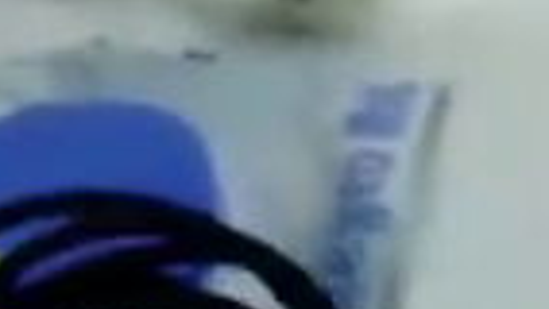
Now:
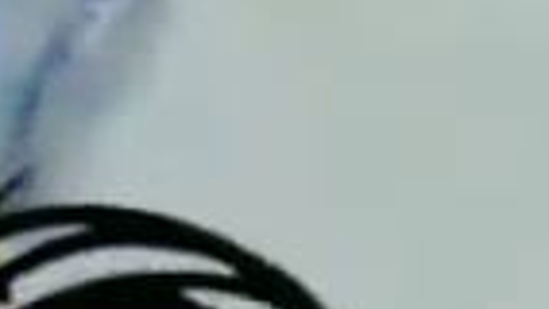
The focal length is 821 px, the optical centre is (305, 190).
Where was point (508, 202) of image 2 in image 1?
out of view
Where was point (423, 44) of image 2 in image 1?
out of view
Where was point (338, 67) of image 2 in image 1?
out of view
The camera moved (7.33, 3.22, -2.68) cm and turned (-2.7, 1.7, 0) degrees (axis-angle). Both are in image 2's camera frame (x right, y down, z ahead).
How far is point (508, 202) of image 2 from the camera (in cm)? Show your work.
In image 1: out of view, so can't triangulate
Depth by eye ≈ 18.6 cm
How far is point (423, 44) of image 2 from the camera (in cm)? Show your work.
In image 1: out of view, so can't triangulate
Depth by eye ≈ 22.9 cm
